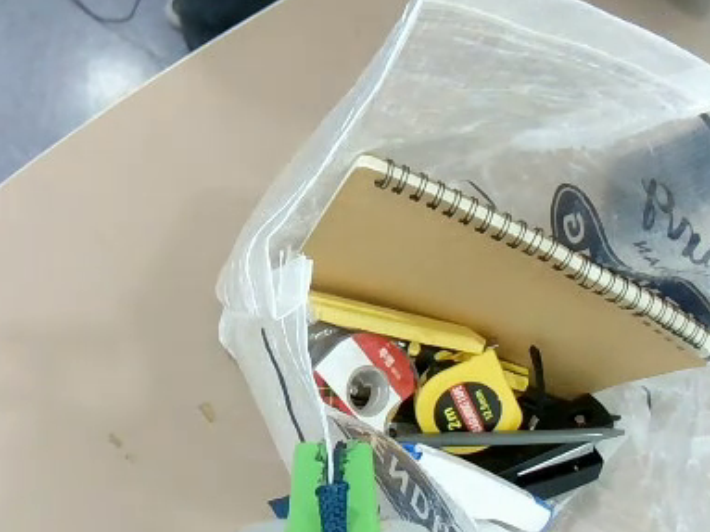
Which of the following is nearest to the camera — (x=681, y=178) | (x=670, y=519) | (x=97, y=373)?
(x=681, y=178)

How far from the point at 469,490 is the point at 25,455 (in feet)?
0.862

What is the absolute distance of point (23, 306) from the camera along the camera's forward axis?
0.374 metres

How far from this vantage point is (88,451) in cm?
37.3

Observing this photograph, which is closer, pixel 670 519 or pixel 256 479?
pixel 670 519

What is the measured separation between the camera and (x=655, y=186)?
0.854 feet

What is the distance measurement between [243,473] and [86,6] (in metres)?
1.193

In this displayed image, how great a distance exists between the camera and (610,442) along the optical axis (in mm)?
370

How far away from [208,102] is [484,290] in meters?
0.218

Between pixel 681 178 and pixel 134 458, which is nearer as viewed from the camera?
pixel 681 178

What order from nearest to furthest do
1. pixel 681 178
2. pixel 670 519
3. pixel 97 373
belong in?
pixel 681 178 → pixel 670 519 → pixel 97 373

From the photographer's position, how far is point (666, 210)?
27.0cm

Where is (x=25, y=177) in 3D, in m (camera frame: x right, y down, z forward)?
(-0.205, -0.057, 0.382)

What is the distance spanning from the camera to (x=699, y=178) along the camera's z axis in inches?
9.64

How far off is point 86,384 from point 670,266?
0.330 m

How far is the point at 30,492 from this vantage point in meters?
0.363

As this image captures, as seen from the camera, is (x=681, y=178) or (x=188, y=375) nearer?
(x=681, y=178)

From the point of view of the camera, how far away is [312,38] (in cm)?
42.5

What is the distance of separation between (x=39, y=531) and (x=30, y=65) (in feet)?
3.709

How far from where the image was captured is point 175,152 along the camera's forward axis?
0.401 meters

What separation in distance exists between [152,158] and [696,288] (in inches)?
12.46

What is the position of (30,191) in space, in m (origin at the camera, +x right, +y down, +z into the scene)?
(-0.200, -0.047, 0.381)

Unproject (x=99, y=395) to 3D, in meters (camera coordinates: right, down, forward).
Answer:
(-0.153, 0.077, 0.378)
